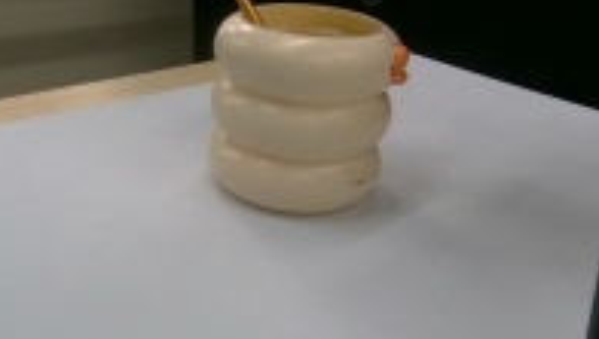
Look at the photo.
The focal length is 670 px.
I'm trying to tell which is farther from the camera, the point at (340,145) or the point at (441,4). The point at (441,4).
I'm trying to tell which is farther from the camera, the point at (90,337) or the point at (450,47). The point at (450,47).
I'm trying to tell which is farther from the camera, the holder at (301,105) or the point at (456,16). The point at (456,16).
I'm trying to tell which is farther from the camera, the point at (493,41) or the point at (212,337). The point at (493,41).
How distant is the holder at (301,105) from the point at (90,337)? No need to be exact. Approximately 6 inches.
Give me the direct distance from the point at (450,47) to the point at (456,16). No need to be exact. Approximately 2 inches.
How far is the point at (493,41) located from the point at (340,145)? No need to be exact. Approximately 36 inches.
Please give distance of the point at (212,337) from the point at (441,4). No need to be exact. Approximately 43 inches.
